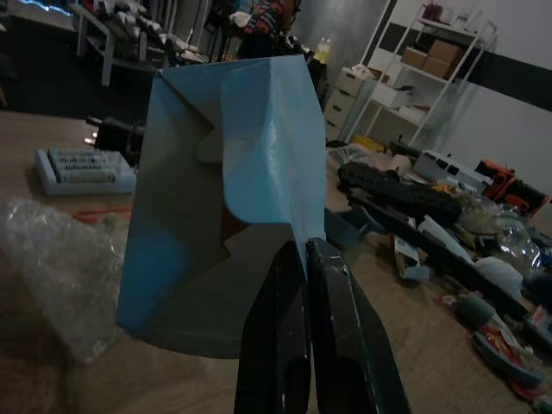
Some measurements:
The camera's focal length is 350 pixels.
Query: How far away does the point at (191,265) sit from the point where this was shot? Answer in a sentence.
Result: The camera's distance to the point at (191,265) comes out to 0.120m.
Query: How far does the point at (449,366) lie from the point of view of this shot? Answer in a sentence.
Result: The image puts the point at (449,366) at a depth of 0.330m.
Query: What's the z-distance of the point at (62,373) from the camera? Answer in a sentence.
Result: Seen from the camera, the point at (62,373) lies at a depth of 0.202m.
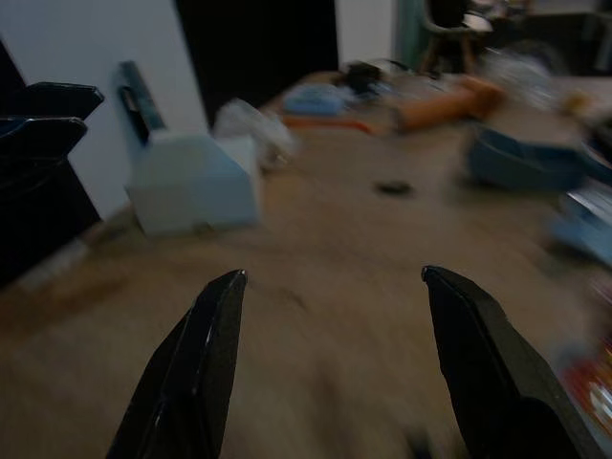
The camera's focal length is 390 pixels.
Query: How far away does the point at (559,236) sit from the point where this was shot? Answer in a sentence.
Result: The camera's distance to the point at (559,236) comes out to 0.280m.
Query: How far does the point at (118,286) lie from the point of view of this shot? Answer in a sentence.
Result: The image puts the point at (118,286) at a depth of 0.308m.
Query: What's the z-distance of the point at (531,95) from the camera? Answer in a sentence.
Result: Seen from the camera, the point at (531,95) lies at a depth of 0.527m.
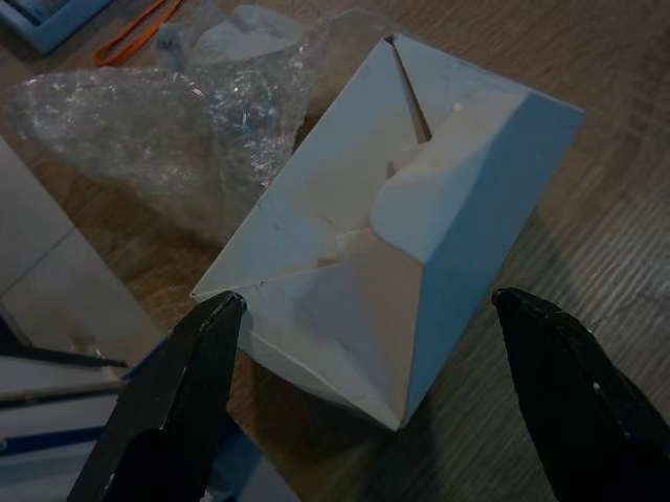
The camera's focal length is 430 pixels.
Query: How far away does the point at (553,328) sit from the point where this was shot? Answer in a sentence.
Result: The camera's distance to the point at (553,328) comes out to 0.082m.
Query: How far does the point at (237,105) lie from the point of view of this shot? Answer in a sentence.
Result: The image puts the point at (237,105) at a depth of 0.158m.
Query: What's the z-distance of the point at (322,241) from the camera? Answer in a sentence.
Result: Seen from the camera, the point at (322,241) lies at a depth of 0.116m.
